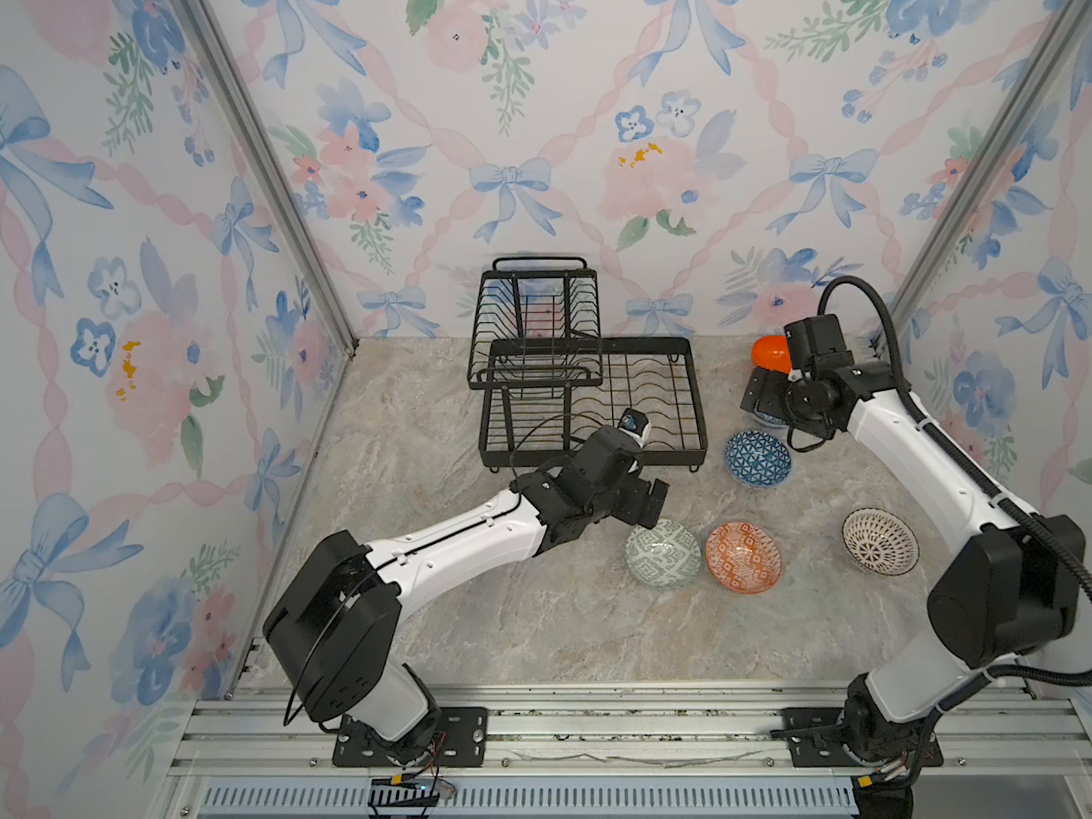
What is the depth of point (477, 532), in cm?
53.2
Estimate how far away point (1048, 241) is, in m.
0.824
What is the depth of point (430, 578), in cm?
47.5
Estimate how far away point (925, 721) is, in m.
0.615
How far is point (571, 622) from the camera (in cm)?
85.6
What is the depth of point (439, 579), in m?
0.486
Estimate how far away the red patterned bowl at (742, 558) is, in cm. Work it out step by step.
Opposite edges: (717, 582), (766, 534)
Real size ~ 10.8 cm
Apparent size = sqrt((766 - 717)**2 + (582 - 534)**2) = 69 px
Focal length ~ 560 px
Distance = focal length * real size / apparent size = 560 * 10.8 / 69 = 87.7 cm
